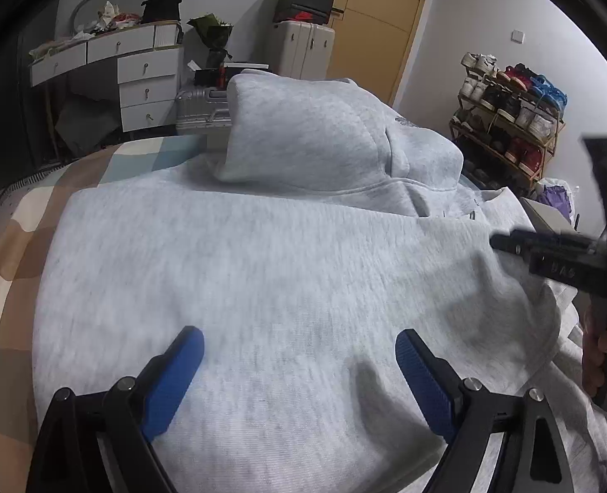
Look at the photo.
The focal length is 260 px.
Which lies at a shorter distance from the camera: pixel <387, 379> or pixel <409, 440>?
I'd say pixel <409, 440>.
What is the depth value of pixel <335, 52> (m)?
Pixel <335, 52> sits about 1.608 meters away.
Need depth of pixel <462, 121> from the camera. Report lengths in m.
About 1.255 meters.
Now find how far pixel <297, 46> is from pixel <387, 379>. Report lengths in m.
Roughly 1.521 meters.
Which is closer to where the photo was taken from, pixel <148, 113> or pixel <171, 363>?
Pixel <171, 363>.
